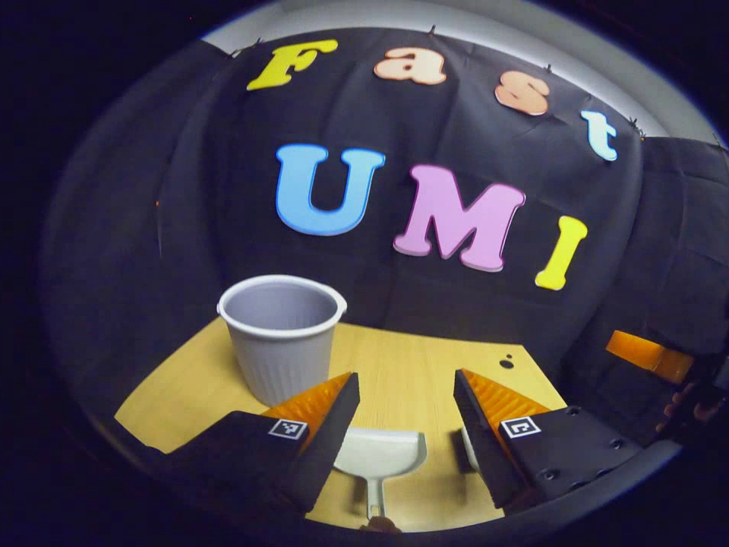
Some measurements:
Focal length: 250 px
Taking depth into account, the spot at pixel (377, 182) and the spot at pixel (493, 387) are 0.50 m apart.
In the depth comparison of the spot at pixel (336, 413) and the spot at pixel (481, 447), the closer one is the spot at pixel (481, 447).
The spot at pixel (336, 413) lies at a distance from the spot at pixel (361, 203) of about 0.49 m.
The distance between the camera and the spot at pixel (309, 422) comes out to 0.08 m.
